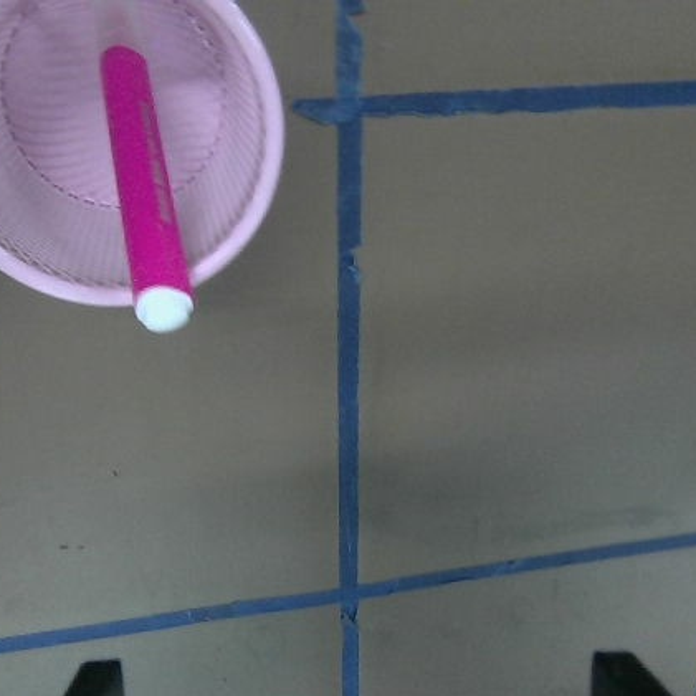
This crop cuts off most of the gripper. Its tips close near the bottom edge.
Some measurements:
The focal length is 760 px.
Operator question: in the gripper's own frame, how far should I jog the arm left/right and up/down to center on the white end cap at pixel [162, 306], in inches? Move 1.8in to the left and 3.1in up.
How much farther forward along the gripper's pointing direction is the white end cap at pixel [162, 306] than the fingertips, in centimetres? Approximately 4.4cm.
